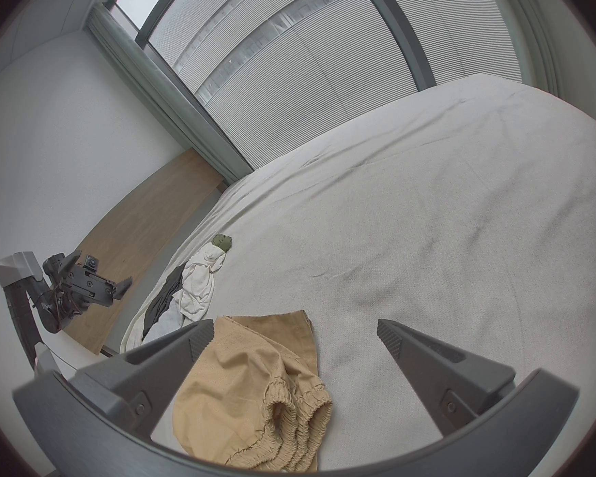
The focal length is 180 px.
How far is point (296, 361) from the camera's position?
17.7 centimetres

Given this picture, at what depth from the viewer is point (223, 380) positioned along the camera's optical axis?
0.640 ft

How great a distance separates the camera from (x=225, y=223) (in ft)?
2.322

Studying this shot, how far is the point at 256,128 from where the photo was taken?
1136 millimetres

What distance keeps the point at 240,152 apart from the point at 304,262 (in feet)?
4.357

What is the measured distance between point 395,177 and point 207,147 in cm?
134.8

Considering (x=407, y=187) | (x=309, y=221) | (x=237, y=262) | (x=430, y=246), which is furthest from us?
(x=237, y=262)

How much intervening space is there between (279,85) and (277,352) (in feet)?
4.328

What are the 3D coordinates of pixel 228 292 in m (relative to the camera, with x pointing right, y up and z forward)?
(-0.165, -0.130, 0.395)

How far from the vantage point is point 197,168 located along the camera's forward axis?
1.214m

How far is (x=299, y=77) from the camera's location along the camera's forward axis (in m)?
0.845

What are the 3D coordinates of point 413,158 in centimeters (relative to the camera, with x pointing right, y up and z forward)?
(25.6, 17.6, 32.6)

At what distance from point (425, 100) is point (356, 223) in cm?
71.3

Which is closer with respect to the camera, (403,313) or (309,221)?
(403,313)

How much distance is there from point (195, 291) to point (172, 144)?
135.9cm

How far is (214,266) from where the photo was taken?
0.508m

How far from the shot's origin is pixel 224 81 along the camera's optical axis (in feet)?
2.991

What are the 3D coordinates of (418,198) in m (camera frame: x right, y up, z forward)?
(0.200, 0.065, 0.254)

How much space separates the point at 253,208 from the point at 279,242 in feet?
1.036

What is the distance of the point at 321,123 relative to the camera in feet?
3.359

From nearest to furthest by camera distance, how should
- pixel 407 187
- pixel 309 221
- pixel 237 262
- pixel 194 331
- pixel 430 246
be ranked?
pixel 194 331 < pixel 430 246 < pixel 407 187 < pixel 309 221 < pixel 237 262

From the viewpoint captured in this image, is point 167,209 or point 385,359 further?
point 167,209

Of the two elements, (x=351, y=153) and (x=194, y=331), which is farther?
(x=351, y=153)
